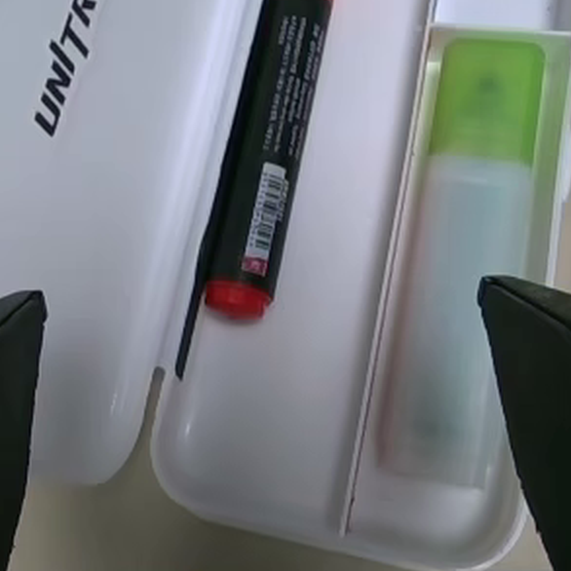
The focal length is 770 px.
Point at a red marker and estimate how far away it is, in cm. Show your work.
Pixel: (266, 117)
Opposite edges: (253, 107), (308, 119)
Size in the image = √((308 - 253)² + (119 - 107)²) = 56 px
True size ≈ 1.5 cm
Distance = focal length × true size / size in the image = 770 × 1.5 / 56 = 20.6 cm
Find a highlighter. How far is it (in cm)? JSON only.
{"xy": [456, 260], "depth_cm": 18.7}
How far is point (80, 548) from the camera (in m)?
0.193
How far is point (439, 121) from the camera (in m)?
0.195
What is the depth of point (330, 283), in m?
0.196
